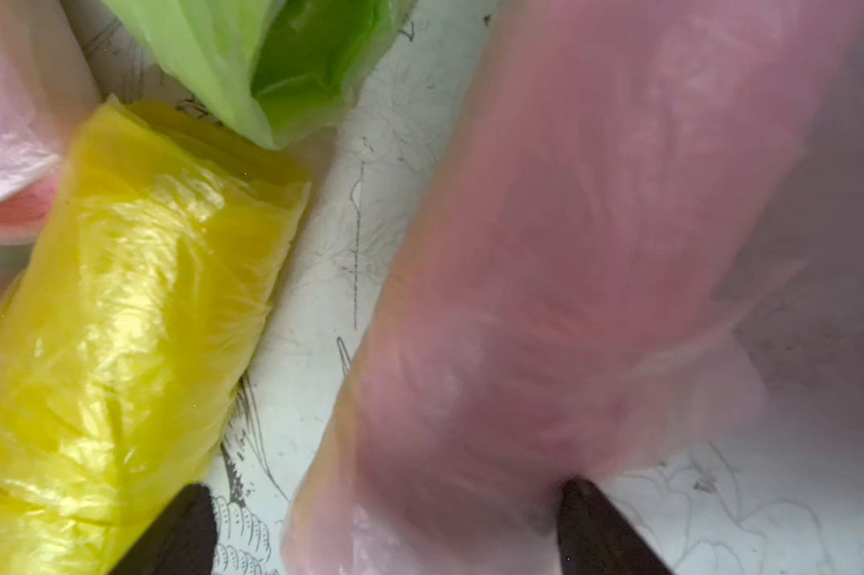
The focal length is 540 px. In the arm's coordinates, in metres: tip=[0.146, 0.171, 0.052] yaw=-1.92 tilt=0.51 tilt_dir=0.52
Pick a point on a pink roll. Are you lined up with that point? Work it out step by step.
Pink roll: pixel (588, 193)
Where the gripper would land: (393, 507)
Gap right in the image ≈ 0.029 m
Gap up in the image ≈ 0.054 m
Image right, in the arm's axes = (cos(yaw), sin(yaw)) = (cos(-1.92), sin(-1.92)) = (-0.342, -0.940)
Image up, in the arm's axes = (-sin(yaw), cos(yaw)) = (0.940, -0.342)
Move = gap right * image right + gap up * image up = 0.029 * (-0.342, -0.940) + 0.054 * (0.940, -0.342) = (0.041, -0.046) m
New position = tip + move = (0.146, 0.171) + (0.041, -0.046) = (0.187, 0.125) m
Distance to move = sqrt(0.041^2 + (-0.046)^2) = 0.062 m
Lined up (within 0.02 m)? 0.062 >= 0.02, so no
